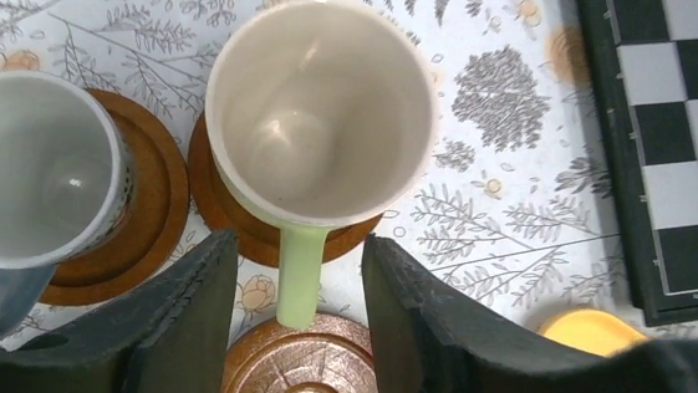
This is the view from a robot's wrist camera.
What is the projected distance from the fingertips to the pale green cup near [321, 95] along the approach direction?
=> 111 mm.
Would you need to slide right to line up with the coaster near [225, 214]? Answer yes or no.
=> No
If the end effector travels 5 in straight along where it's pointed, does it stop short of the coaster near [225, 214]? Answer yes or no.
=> No
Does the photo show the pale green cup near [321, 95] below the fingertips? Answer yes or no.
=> No.
